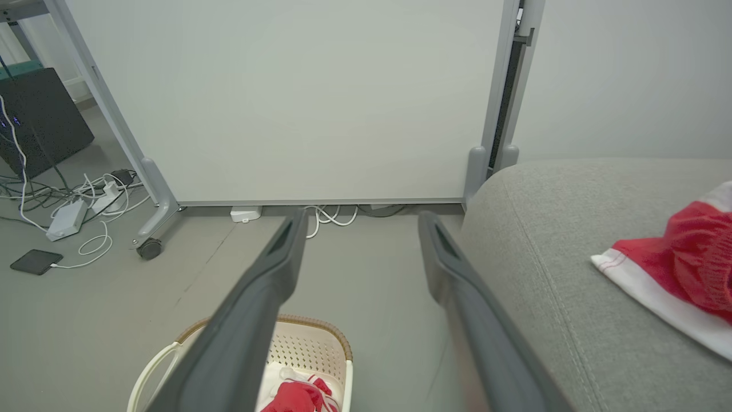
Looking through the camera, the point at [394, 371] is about 20.6 inches away.
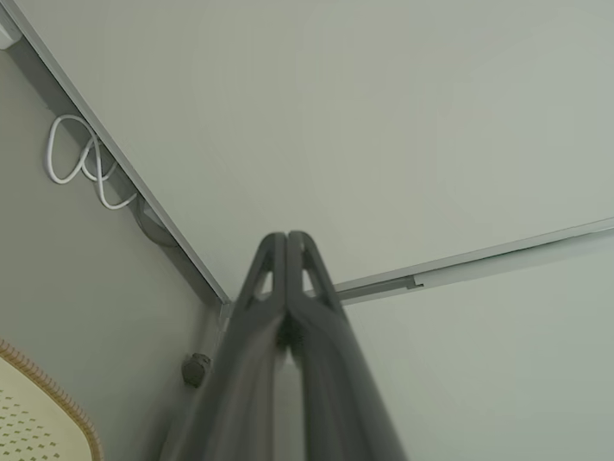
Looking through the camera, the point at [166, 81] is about 25.6 inches away.
